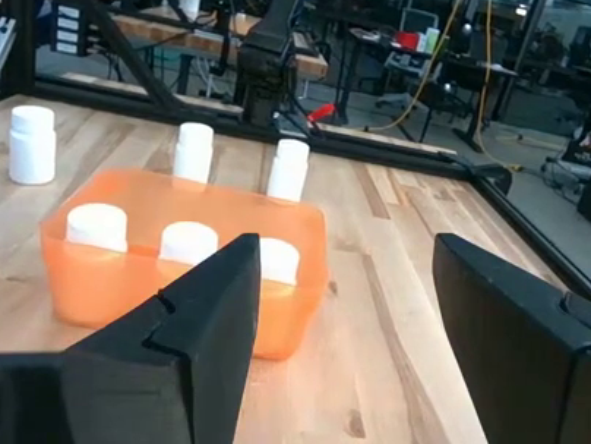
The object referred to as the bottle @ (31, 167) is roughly 0.077m long.
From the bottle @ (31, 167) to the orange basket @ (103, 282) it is 0.240m.
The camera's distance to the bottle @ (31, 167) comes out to 0.468m.
